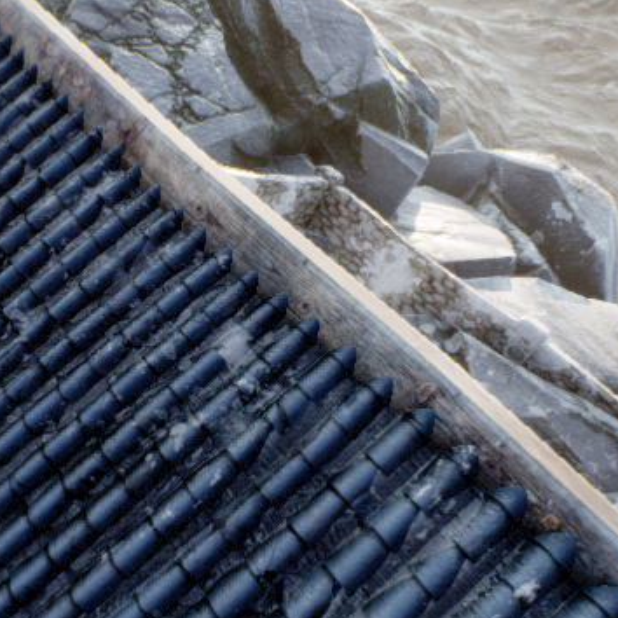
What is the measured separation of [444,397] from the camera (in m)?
2.08

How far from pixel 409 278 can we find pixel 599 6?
72.2 meters

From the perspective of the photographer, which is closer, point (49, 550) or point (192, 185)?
point (49, 550)

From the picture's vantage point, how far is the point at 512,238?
823 inches

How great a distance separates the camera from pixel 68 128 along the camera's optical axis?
116 inches

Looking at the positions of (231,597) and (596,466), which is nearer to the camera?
(231,597)

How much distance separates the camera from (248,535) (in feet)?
6.70

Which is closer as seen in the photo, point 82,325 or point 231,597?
point 231,597

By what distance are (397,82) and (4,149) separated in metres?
18.8

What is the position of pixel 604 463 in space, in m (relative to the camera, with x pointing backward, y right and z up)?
(-12.83, 6.02, -3.25)

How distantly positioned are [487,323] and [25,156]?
12740mm

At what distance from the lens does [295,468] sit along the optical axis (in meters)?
2.07

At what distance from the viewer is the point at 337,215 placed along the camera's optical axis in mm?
15596

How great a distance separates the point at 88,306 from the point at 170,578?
127cm

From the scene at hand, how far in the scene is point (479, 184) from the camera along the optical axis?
75.5ft

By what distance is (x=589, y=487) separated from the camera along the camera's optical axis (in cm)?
200

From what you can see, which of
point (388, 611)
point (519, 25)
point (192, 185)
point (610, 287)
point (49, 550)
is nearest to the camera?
point (388, 611)

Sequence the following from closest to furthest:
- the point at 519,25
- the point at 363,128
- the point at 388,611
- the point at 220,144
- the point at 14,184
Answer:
the point at 388,611
the point at 14,184
the point at 220,144
the point at 363,128
the point at 519,25

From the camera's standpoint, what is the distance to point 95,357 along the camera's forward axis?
2367 millimetres

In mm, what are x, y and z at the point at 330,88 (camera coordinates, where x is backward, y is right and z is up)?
(-17273, 508, 6619)

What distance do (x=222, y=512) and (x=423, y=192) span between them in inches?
849

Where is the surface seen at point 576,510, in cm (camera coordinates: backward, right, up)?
(-190, 81, -63)

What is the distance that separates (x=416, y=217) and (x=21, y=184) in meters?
17.2
